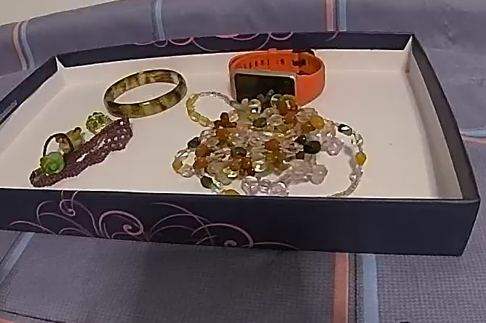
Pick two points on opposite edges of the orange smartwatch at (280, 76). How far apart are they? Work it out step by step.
True span: about 6.3 cm
Opposite edges: (229, 74), (325, 78)
Span in pixels = sqrt((325 - 229)^2 + (78 - 74)^2) = 96 px
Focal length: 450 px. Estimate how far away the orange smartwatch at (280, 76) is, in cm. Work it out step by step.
Depth = focal length * true span / span in pixels = 450 * 6.3 / 96 = 29.5 cm
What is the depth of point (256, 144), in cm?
23.1
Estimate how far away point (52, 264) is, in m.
0.213
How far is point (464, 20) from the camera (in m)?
0.331
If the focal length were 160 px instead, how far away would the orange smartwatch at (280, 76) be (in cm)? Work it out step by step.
Depth = focal length * true span / span in pixels = 160 * 6.3 / 96 = 10.5 cm
